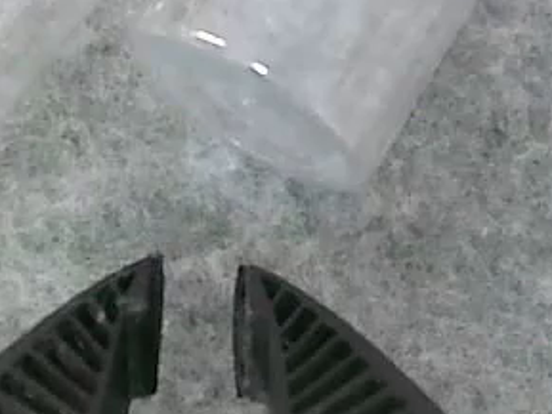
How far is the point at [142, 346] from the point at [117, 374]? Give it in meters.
0.009m

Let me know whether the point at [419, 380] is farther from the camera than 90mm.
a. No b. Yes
b

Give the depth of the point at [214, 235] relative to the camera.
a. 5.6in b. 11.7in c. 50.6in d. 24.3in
a

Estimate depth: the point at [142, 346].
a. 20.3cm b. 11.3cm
b

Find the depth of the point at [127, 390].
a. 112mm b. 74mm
a

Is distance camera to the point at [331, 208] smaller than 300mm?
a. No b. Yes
b

